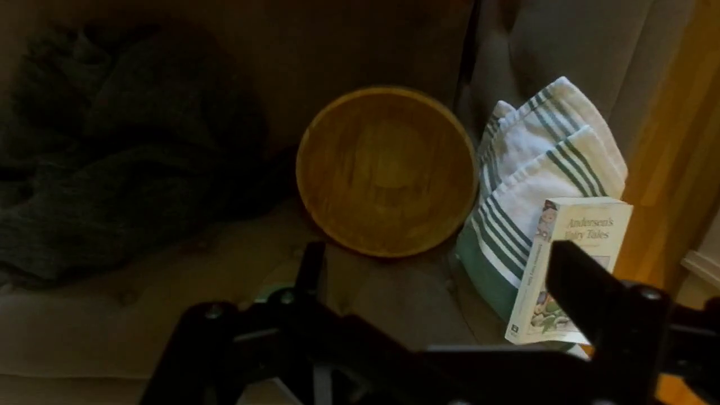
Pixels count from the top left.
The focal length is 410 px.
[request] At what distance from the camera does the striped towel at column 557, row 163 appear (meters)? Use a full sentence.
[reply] Along the camera's viewing axis, the striped towel at column 557, row 163 is 0.498 m out.
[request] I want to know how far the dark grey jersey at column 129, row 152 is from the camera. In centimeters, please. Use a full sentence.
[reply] In this image, the depth of the dark grey jersey at column 129, row 152 is roughly 51.6 cm.
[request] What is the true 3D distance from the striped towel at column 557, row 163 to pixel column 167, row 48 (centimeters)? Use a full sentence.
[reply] The actual distance between the striped towel at column 557, row 163 and pixel column 167, row 48 is close to 52.0 cm.
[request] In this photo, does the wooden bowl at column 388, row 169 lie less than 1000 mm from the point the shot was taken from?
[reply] yes
